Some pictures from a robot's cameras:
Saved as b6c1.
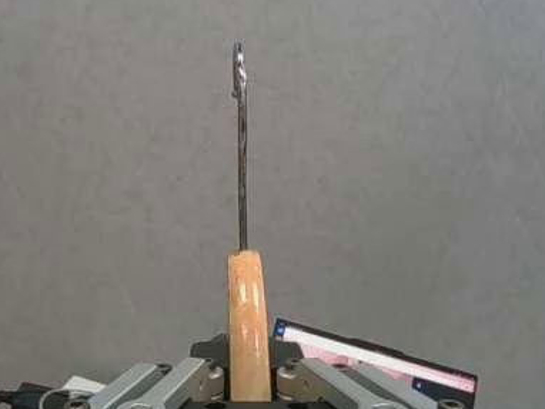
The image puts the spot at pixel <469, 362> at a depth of 109 centimeters.
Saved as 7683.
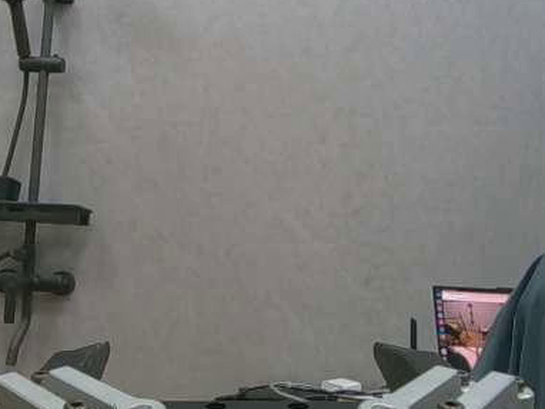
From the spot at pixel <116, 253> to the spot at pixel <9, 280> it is 25 centimeters.
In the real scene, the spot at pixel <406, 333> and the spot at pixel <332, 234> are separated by 28 centimeters, point to point.
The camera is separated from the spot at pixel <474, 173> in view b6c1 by 108 centimeters.
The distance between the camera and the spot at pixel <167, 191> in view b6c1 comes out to 106 centimeters.
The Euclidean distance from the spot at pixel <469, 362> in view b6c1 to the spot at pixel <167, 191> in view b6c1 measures 66 centimeters.
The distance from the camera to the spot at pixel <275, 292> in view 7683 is 130 centimeters.
